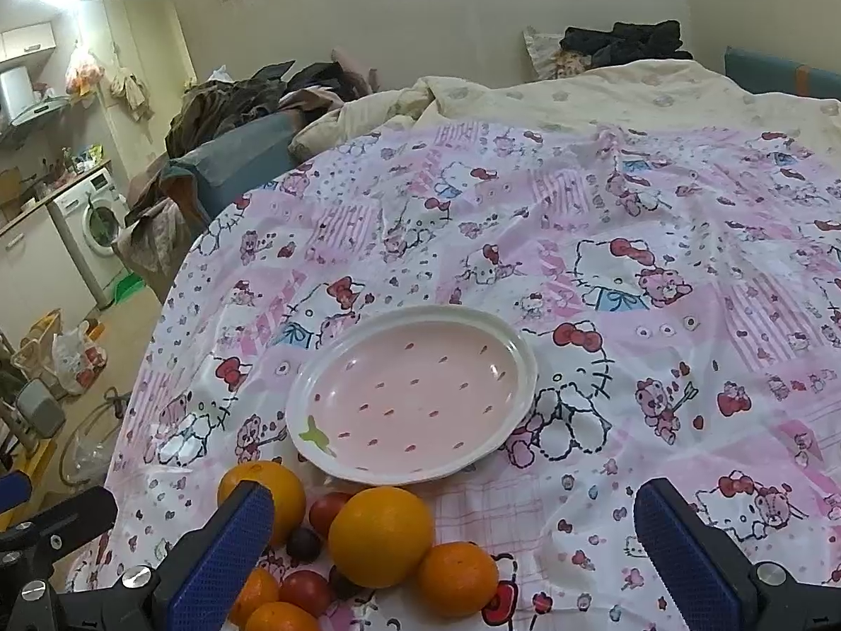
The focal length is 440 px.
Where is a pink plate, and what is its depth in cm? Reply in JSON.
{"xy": [419, 391], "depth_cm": 36.3}
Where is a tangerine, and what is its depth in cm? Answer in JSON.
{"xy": [380, 535], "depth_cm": 21.4}
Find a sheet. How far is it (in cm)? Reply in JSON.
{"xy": [741, 331], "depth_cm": 31.3}
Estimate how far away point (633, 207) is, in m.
0.482
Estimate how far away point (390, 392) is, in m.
0.366
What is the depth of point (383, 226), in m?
0.604
